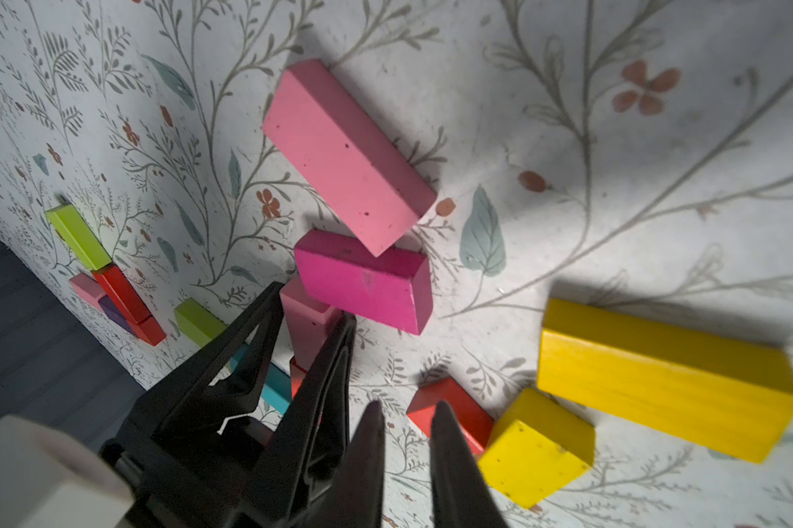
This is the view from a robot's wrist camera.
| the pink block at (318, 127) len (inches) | 2.4 |
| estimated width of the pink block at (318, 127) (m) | 0.031 |
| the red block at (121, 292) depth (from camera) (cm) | 34.4 |
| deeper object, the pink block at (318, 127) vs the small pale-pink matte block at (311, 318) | small pale-pink matte block |
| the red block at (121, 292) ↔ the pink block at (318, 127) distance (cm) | 36.1 |
